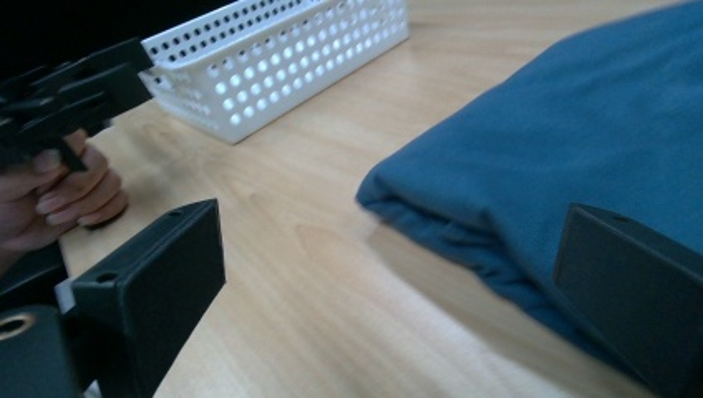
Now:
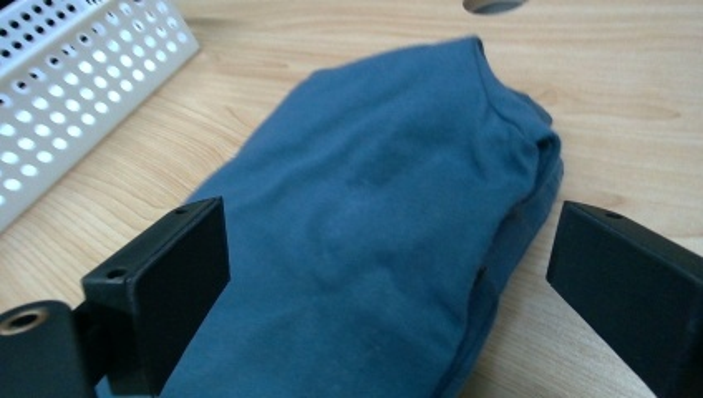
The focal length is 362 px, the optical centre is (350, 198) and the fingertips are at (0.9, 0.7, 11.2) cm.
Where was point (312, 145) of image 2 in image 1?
[615, 60]
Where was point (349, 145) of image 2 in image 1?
[659, 58]
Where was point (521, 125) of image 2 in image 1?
out of view
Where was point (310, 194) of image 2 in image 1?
[625, 88]
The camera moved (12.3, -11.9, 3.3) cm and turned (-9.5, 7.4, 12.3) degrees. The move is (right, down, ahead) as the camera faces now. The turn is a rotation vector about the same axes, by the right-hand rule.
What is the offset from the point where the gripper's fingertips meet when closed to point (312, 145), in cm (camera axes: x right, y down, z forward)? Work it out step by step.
Match in image 1: (615, 60)
Lens distortion: small
Corrected for the turn = (615, 60) rotated by (9.5, -7.4, -12.3) degrees = (528, -50)
Parallax in x = 528 - 312 = 216 px
Pixels from centre = 528 - 350 = 178 px
Depth = (focal length * move right - pixels from centre * move ahead) / parallax = (362 * 12.3 - 178 * 3.3) / 216 = (4452.6 - 587.4) / 216 = 3865.2 / 216 = 17.9 cm
Right of the camera = (x - centre x) * depth / focal length = (312 - 350) * 17.9 / 362 = -1.9 cm
Down from the camera = (y - centre y) * depth / focal length = (145 - 198) * 17.9 / 362 = -2.6 cm
Offset = (right, down, depth) - fingertips = (-1.9, -2.6, 17.9) - (0.9, 0.7, 11.2) = (-2.8, -3.3, 6.7) cm
Would closing now pinch that exact spot? no
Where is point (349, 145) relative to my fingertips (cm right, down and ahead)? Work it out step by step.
Match in image 1: (659, 58)
Lens distortion: small
Corrected for the turn = (659, 58) rotated by (9.5, -7.4, -12.3) degrees = (568, -59)
Parallax in x = 568 - 349 = 219 px
Pixels from centre = 568 - 350 = 218 px
Depth = (focal length * move right - pixels from centre * move ahead) / parallax = (362 * 12.3 - 218 * 3.3) / 219 = (4452.6 - 719.4) / 219 = 3733.2 / 219 = 17.0 cm
Right of the camera = (x - centre x) * depth / focal length = (349 - 350) * 17.0 / 362 = 0.0 cm
Down from the camera = (y - centre y) * depth / focal length = (145 - 198) * 17.0 / 362 = -2.5 cm
Offset = (right, down, depth) - fingertips = (0.0, -2.5, 17.0) - (0.9, 0.7, 11.2) = (-0.9, -3.2, 5.8) cm
Would closing now pinch that exact spot? no
